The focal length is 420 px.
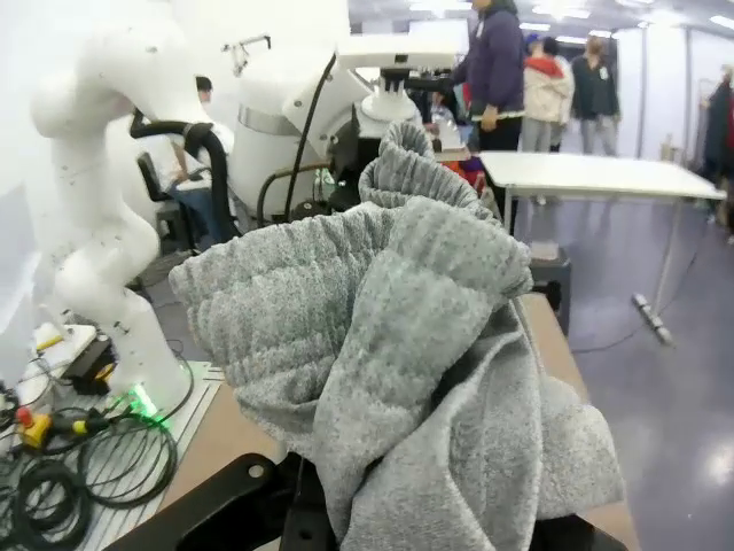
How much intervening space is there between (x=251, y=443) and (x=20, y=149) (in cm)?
266.7

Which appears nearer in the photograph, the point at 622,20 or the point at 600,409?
the point at 600,409

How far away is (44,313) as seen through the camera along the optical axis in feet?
2.877

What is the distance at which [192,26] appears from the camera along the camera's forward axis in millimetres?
3178

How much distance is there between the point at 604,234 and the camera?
9.993 feet

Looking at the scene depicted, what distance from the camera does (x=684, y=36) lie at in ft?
10.023

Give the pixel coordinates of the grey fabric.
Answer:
(403, 343)

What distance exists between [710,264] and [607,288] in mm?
1106

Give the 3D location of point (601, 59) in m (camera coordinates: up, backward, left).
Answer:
(2.252, -3.172, -2.291)

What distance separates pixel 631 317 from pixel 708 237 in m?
1.772

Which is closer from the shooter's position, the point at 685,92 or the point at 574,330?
the point at 574,330

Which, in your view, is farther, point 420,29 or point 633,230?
point 420,29

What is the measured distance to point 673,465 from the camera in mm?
1184

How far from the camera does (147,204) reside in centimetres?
306.4

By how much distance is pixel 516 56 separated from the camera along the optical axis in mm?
1998

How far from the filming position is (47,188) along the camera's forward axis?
2192 millimetres

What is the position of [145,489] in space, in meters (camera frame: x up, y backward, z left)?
(-0.364, -0.628, 0.405)

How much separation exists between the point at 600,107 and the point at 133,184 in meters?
4.203
